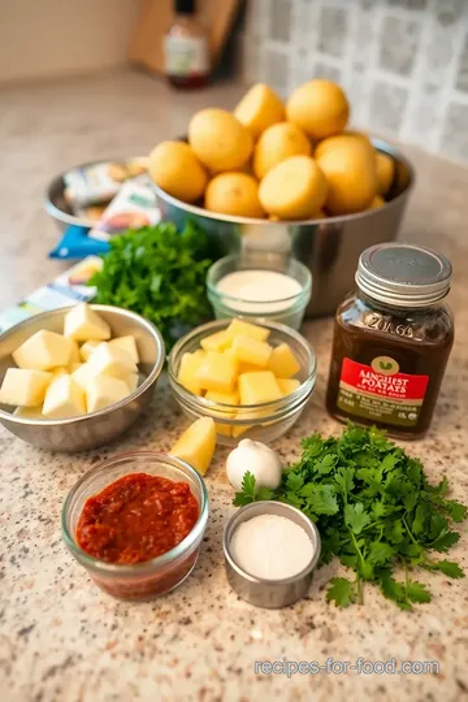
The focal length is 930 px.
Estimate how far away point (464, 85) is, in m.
1.001
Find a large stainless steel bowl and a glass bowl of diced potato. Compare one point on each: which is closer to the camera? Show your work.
Large stainless steel bowl: at (308, 235), depth ≈ 74.3 cm
Glass bowl of diced potato: at (243, 377), depth ≈ 66.0 cm
Depths: 66.0 < 74.3
Closer: glass bowl of diced potato
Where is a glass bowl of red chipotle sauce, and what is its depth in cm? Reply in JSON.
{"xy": [137, 523], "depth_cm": 57.9}
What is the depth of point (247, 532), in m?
0.586
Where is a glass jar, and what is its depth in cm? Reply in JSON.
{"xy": [391, 339], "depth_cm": 62.7}
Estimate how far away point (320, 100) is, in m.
0.763
